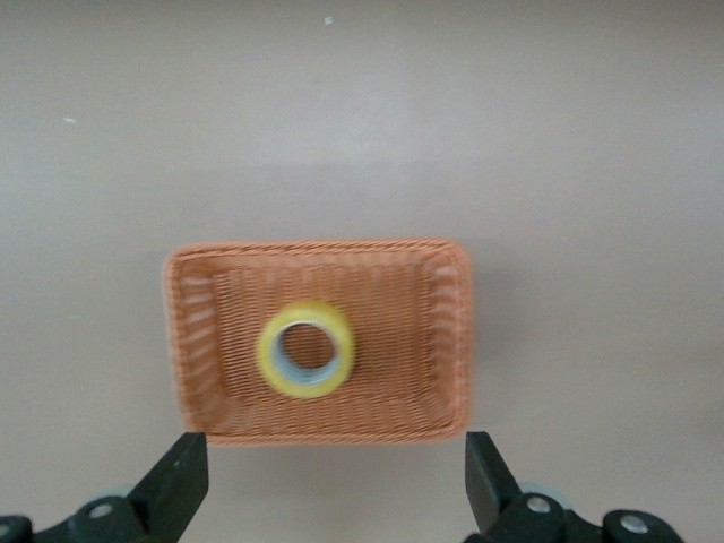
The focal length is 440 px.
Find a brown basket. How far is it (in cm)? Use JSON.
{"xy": [403, 291], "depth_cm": 54.9}
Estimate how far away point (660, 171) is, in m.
0.53
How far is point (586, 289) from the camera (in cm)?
55.9
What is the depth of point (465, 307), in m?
0.48
